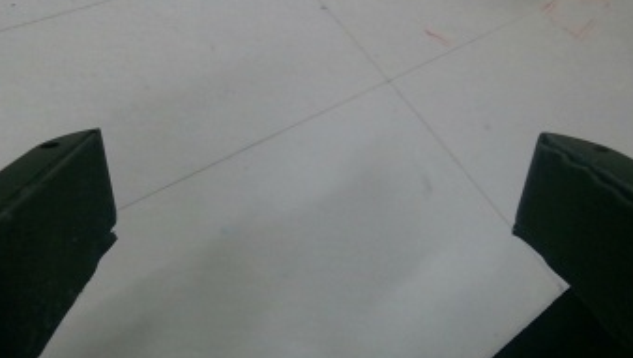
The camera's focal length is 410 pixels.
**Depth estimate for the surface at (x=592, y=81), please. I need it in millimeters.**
210 millimeters

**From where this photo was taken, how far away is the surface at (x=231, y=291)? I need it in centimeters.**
12.7 centimeters

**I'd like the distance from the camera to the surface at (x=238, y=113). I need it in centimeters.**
15.6 centimeters

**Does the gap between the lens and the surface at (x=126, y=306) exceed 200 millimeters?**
nope

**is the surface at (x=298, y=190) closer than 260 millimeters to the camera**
yep

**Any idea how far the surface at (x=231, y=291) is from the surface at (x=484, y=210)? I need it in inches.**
4.0 inches

